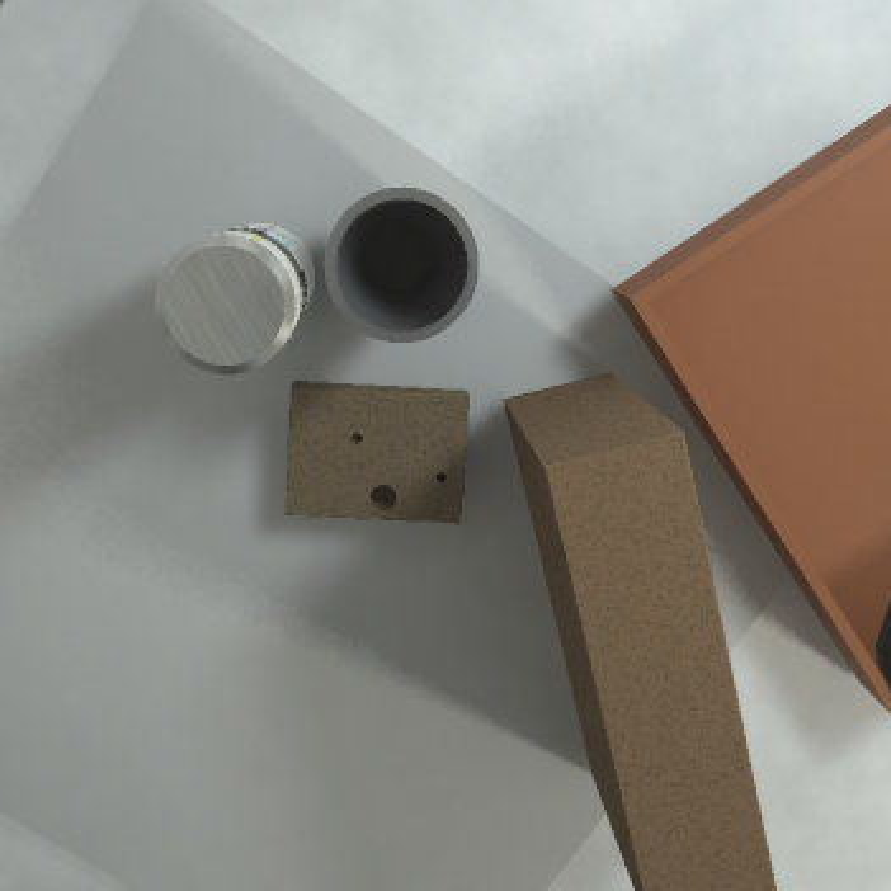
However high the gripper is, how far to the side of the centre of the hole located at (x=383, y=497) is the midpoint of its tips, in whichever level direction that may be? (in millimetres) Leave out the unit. 108
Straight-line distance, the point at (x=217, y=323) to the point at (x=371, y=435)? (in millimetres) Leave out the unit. 148
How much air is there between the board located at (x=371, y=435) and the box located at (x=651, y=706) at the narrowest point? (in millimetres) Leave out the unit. 18
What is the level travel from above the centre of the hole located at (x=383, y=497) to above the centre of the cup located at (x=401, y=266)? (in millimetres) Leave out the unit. 121
